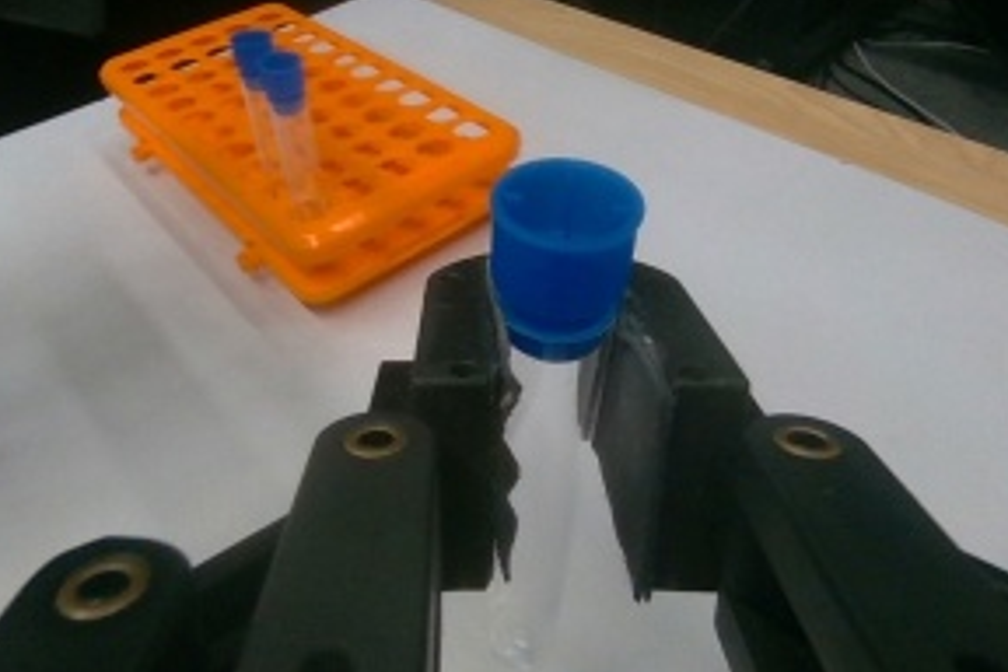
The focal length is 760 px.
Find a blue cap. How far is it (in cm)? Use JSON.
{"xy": [568, 204], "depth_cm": 7.1}
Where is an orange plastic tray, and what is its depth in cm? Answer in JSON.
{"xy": [418, 152], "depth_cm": 34.7}
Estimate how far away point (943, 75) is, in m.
1.673
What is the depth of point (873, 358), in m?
0.296
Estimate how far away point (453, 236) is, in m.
0.374
